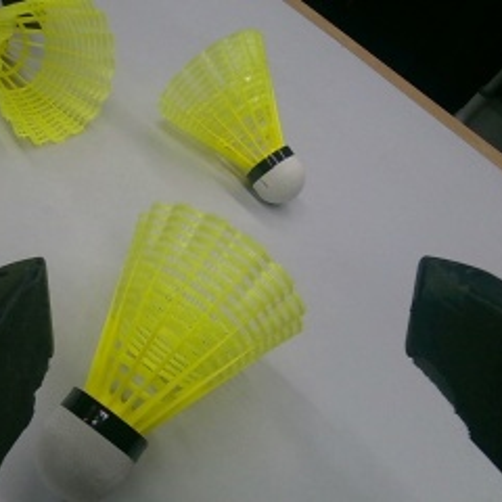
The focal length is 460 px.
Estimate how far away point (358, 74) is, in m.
0.40
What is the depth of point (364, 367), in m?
0.20
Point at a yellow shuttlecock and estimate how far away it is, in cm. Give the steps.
Pixel: (208, 308)
Edges: (48, 419), (255, 243)
Span in pixels = √((255 - 48)² + (419 - 243)²) = 272 px
True span ≈ 7.3 cm
Depth = focal length × true span / span in pixels = 460 × 7.3 / 272 = 12.3 cm
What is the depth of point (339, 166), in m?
0.29
